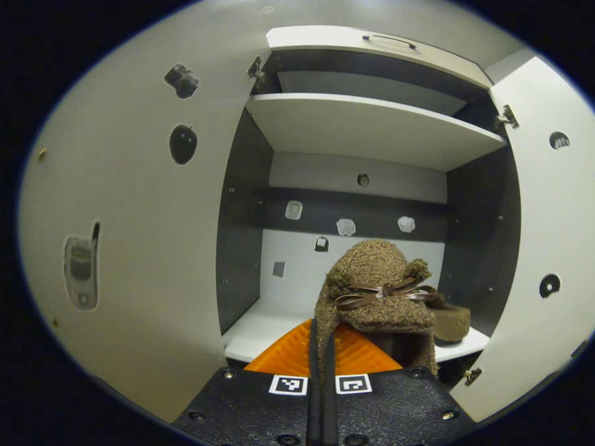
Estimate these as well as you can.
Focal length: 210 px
which of the point at (305, 209) and the point at (214, 140) does the camera see from farther away
Return JSON.
Answer: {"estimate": "point at (305, 209)"}
what depth is the point at (307, 127) at
Give it in mm. Return JSON.
Answer: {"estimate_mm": 357}
Estimate the distance from the camera to the point at (274, 263). Give it in mm. Return JSON.
Answer: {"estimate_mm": 499}
Along the viewing direction, how far away is the point at (224, 323) in mm? Return JSON.
Answer: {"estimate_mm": 293}
Could you estimate how far the point at (176, 98) is from the camera in mm? Return JSON.
Answer: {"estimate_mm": 118}
Give me the range from the camera to the point at (470, 239). Give it in mm. Return JSON.
Answer: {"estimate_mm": 334}
How far apart are the point at (214, 140) and the point at (224, 323) in real space, point to point in mm? Return JSON.
Answer: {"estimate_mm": 308}
